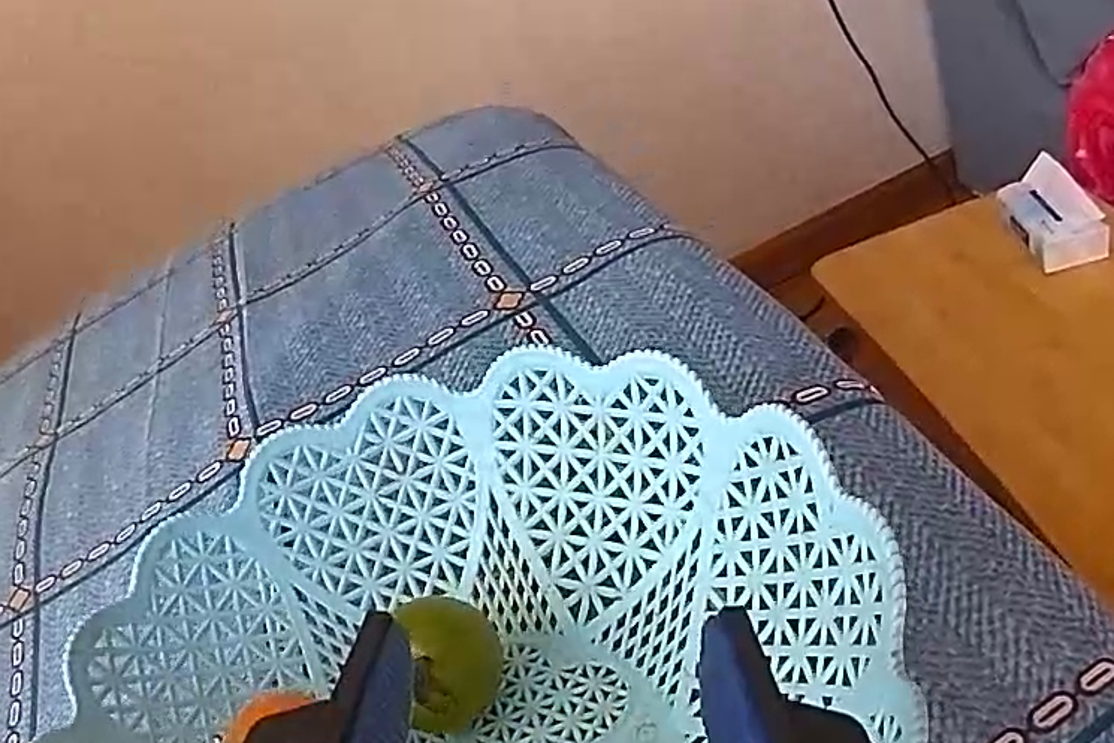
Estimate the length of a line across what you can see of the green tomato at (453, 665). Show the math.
True size: about 3.3 cm
Edges: (441, 595), (465, 726)
Size in the image = sqrt((465 - 441)^2 + (726 - 595)^2) = 133 px
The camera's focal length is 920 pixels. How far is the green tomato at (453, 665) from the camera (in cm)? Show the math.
Distance from the camera = focal length * true size / size in the image = 920 * 3.3 / 133 = 22.8 cm
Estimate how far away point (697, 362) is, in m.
0.306
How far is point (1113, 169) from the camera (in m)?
1.078
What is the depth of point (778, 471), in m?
0.194
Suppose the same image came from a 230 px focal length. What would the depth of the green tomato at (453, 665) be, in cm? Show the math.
Distance from the camera = focal length * true size / size in the image = 230 * 3.3 / 133 = 5.7 cm
